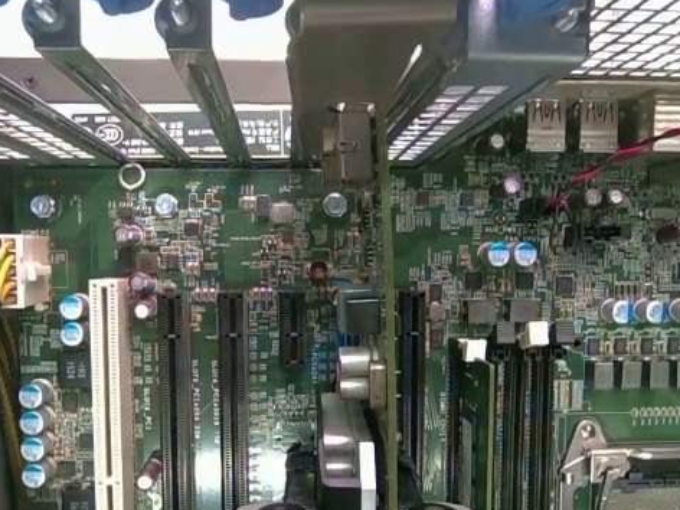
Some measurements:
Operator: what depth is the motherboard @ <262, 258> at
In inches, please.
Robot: 7.8 in
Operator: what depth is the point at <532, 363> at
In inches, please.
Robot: 8.0 in
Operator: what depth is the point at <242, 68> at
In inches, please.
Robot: 7.9 in
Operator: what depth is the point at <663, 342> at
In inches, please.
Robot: 8.2 in
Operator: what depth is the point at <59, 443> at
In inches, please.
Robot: 7.4 in
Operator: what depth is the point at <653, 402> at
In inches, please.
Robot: 8.2 in
